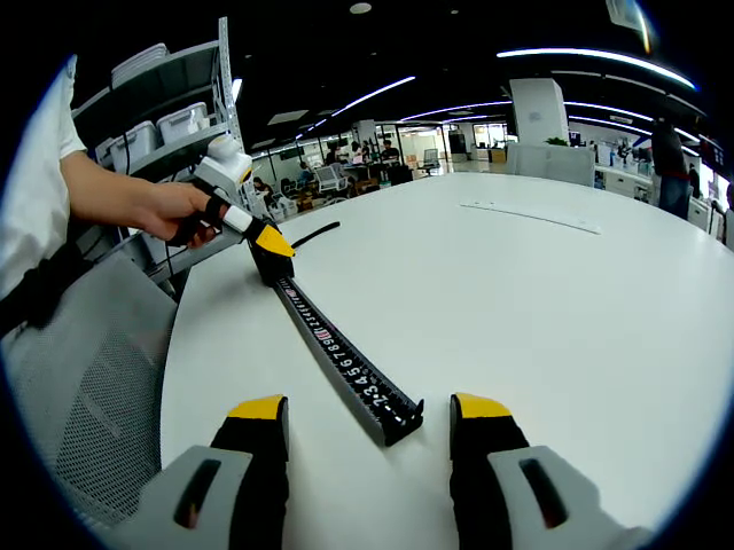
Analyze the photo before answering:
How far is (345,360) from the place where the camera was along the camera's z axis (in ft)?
0.508

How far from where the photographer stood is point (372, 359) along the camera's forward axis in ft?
0.546

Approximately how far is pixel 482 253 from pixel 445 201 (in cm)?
31.3

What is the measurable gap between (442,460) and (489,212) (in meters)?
0.429

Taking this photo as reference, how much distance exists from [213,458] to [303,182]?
19.503 ft

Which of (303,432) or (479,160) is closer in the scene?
(303,432)

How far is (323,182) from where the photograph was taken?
14.618 ft

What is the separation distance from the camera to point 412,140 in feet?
16.902

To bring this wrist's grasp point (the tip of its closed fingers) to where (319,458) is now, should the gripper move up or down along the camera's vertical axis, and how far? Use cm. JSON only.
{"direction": "down", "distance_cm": 3.4}

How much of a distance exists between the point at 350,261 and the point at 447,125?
6.460 meters

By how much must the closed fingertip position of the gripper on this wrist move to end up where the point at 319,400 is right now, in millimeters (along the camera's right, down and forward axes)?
(-37, 14, 16)

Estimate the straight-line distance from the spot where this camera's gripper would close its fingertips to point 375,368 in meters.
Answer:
0.020

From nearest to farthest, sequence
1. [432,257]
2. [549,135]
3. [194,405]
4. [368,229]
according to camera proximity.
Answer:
[194,405], [432,257], [368,229], [549,135]

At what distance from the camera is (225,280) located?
0.380m

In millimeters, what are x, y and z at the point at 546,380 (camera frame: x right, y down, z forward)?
(109, 60, 113)

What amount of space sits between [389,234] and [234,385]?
0.314 meters

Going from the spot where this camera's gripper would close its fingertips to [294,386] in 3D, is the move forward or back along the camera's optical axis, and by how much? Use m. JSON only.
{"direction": "forward", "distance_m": 0.029}

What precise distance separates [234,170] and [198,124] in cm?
105.2

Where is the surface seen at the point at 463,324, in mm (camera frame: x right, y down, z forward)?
(72, 32, 176)

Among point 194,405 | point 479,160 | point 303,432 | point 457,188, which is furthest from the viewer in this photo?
point 479,160

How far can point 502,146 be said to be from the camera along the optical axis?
14.906 feet

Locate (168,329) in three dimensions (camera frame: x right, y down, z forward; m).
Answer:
(-0.323, 0.073, 0.280)

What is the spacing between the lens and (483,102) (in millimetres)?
4111

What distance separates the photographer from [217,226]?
0.839ft

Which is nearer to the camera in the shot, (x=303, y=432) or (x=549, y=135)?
(x=303, y=432)

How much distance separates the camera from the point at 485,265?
0.247 metres
